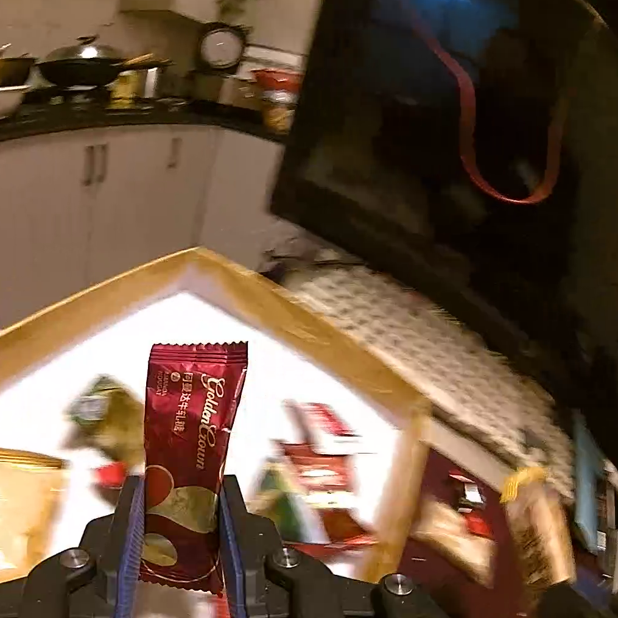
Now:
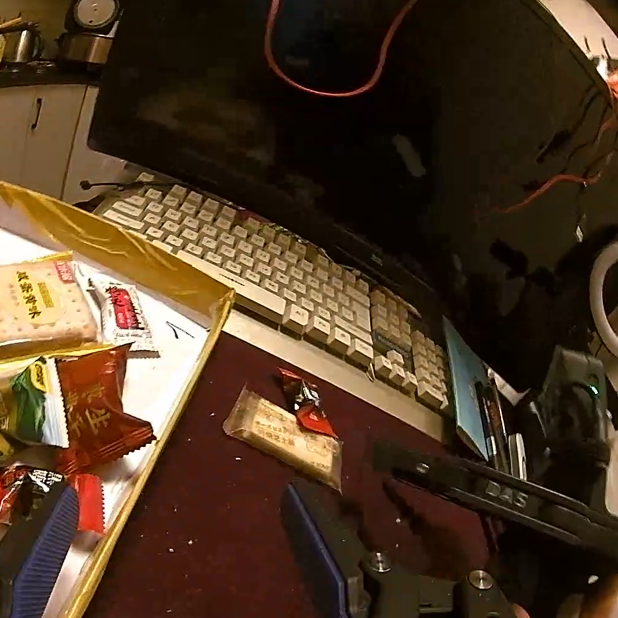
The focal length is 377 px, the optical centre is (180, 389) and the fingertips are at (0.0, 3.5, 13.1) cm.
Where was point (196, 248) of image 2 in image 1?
[377, 335]
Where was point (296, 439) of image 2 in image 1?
[463, 542]
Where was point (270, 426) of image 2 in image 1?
[444, 529]
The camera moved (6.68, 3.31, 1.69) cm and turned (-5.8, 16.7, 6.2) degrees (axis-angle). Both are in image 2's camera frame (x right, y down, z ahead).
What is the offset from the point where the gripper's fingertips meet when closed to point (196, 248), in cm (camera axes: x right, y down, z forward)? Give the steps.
In image 1: (377, 335)
Lens distortion: too large to triangulate
Depth by eye ≈ 31.5 cm
Right of the camera ≈ 1.4 cm
Down from the camera ≈ -12.4 cm
From the fingertips = (right, down, depth) - fingertips = (1.4, -12.4, 31.5) - (0.0, 3.5, 13.1) = (1.4, -15.9, 18.4) cm
Between the fingers? no
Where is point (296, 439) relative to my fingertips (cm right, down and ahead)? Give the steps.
In image 1: (463, 542)
Lens distortion: too large to triangulate
Depth by eye ≈ 23.6 cm
Right of the camera ≈ 7.6 cm
Down from the camera ≈ 3.3 cm
From the fingertips = (right, down, depth) - fingertips = (7.6, 3.3, 23.6) - (0.0, 3.5, 13.1) = (7.6, -0.2, 10.5) cm
Between the fingers? no
